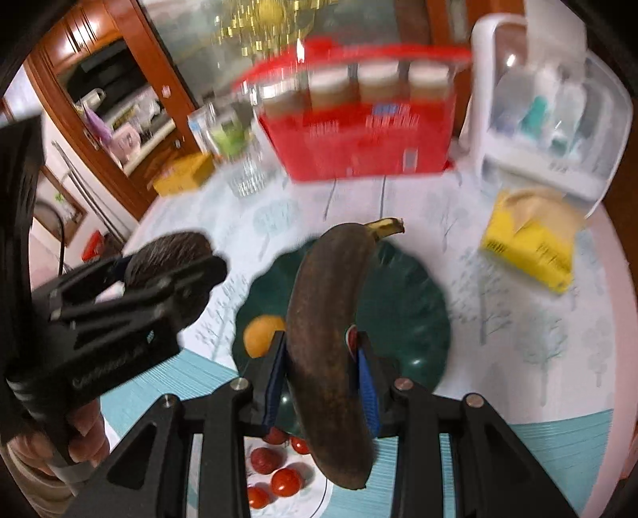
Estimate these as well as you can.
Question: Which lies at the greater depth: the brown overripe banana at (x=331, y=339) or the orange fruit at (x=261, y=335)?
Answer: The orange fruit.

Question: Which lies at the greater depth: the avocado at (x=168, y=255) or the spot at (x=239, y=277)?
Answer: The spot at (x=239, y=277).

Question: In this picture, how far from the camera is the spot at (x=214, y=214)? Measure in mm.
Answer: ~447 mm.

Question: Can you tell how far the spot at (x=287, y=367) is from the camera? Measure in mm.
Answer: ~106 mm.

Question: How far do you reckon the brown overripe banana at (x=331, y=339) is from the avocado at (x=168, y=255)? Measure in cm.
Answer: ~10.2 cm.

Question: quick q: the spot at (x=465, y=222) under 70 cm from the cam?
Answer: Yes.

